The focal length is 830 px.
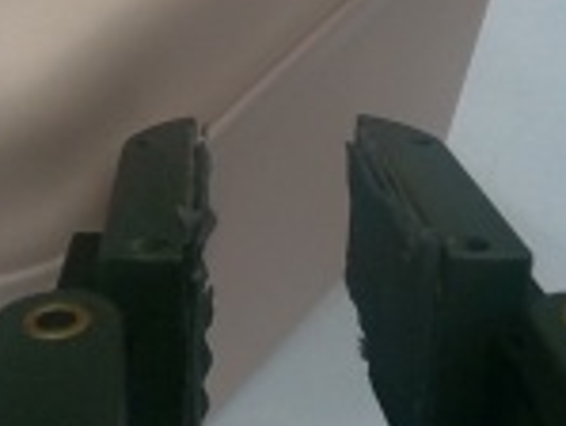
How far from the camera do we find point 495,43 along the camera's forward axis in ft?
0.940

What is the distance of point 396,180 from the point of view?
8.9cm

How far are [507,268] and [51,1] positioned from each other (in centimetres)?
6.0

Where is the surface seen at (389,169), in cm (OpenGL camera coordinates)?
(1.1, 0.5, -9.1)

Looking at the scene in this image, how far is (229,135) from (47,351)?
0.051m

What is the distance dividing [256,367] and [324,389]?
0.75 inches

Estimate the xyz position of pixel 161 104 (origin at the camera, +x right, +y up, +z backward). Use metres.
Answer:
(-0.014, 0.012, -0.091)

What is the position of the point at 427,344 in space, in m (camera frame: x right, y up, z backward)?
(0.013, -0.012, -0.079)

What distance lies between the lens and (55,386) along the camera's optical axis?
0.204 ft

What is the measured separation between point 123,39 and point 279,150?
0.047 metres

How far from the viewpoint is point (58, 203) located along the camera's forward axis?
8.5cm

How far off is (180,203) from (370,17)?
0.236ft

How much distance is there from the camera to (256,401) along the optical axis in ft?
0.735

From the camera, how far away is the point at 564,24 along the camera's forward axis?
0.290 m

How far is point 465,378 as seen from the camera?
0.263 ft

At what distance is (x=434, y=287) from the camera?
0.255 feet

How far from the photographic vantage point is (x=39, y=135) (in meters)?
0.096
